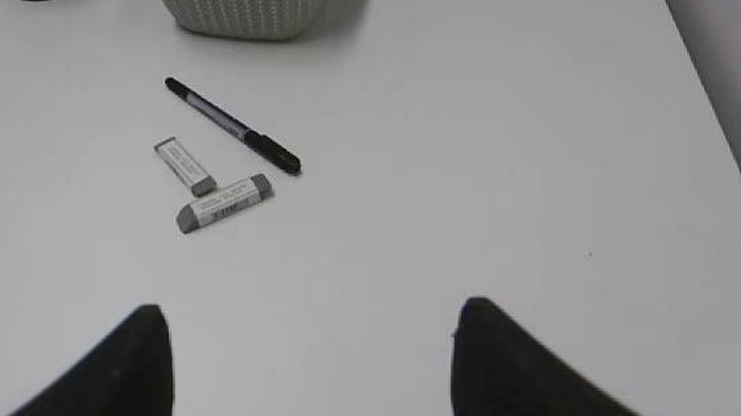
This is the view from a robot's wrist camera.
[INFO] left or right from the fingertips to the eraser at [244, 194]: left
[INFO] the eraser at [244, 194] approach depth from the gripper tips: 0.293 metres
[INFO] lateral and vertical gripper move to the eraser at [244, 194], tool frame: left 0.041 metres, down 0.089 metres
